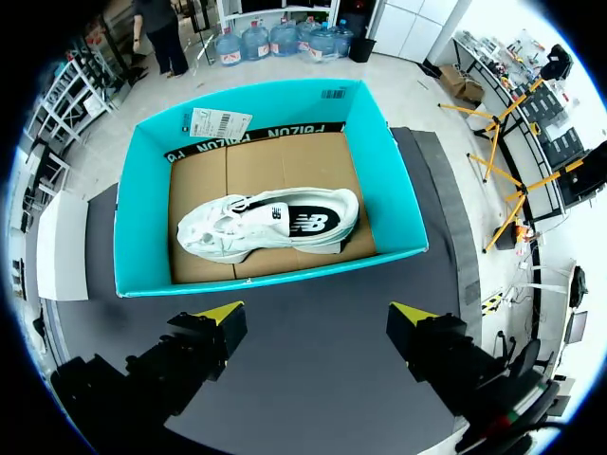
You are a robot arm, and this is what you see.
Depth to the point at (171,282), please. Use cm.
29.3 centimeters
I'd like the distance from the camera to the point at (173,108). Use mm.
209 millimeters
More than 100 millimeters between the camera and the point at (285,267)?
Yes
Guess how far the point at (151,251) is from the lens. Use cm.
24.6 centimeters
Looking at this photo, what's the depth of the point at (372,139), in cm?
27.9 centimeters
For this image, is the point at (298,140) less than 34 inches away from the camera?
Yes
